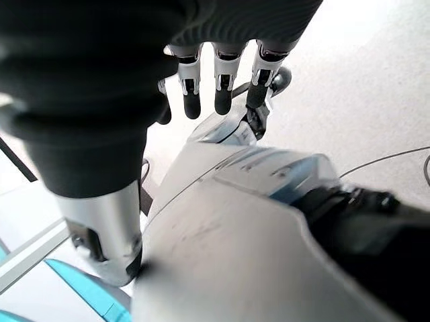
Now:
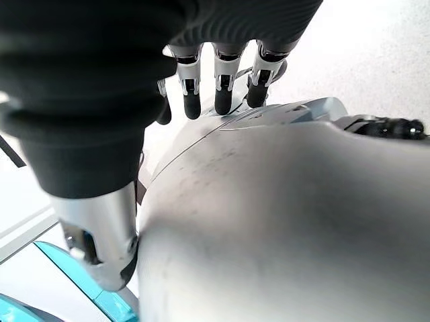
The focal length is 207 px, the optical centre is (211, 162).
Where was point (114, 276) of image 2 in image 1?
on the gripper
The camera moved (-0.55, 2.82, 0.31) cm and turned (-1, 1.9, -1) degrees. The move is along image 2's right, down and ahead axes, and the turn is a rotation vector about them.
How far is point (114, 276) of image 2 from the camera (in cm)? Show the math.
Same point in image 1: it moves with the camera, so can't triangulate
Depth ≈ 7.6 cm
